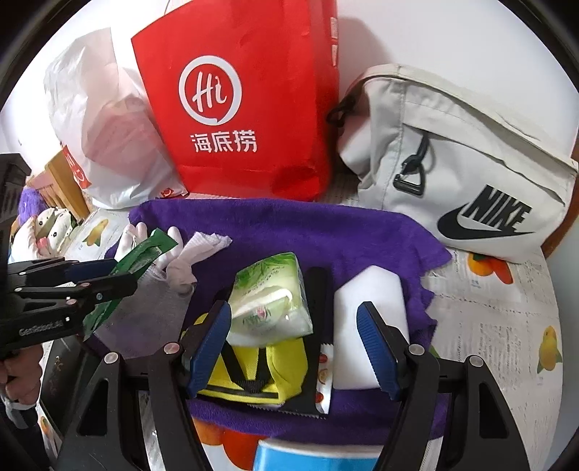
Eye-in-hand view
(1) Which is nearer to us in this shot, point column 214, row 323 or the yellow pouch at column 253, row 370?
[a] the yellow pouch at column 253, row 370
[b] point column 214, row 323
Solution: b
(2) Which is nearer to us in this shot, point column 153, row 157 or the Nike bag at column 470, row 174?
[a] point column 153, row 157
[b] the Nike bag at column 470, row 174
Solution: b
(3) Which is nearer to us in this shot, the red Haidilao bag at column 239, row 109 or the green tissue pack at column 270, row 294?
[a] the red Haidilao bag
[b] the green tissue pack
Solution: b
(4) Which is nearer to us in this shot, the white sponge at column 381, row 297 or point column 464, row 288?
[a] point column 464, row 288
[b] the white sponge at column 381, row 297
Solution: b
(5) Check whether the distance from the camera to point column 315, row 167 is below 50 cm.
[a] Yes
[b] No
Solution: a
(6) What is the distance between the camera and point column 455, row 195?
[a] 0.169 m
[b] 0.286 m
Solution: a
